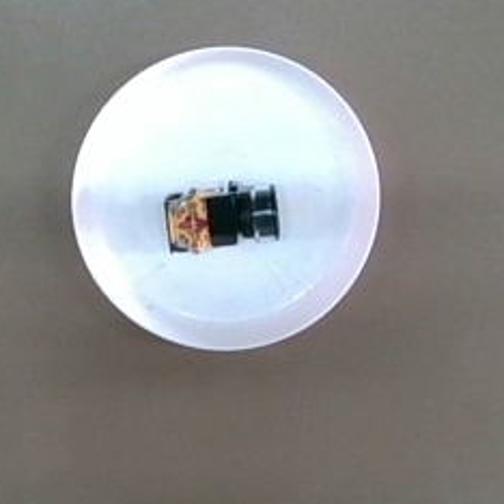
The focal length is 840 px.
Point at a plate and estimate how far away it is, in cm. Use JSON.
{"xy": [218, 115], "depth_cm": 50.3}
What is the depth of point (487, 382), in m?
0.55
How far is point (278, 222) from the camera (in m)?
0.49
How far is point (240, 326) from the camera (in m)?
0.53
